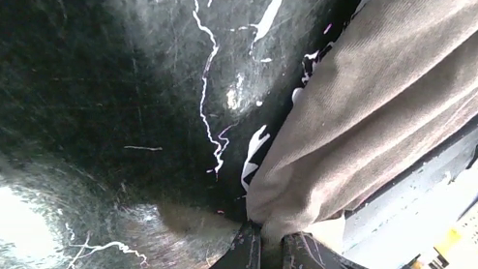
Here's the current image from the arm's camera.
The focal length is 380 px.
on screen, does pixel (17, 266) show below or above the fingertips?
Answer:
Below.
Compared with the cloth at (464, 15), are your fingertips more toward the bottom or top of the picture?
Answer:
Bottom.
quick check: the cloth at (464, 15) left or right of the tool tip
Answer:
Right.
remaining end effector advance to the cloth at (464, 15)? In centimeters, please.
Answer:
Approximately 3.1 cm.
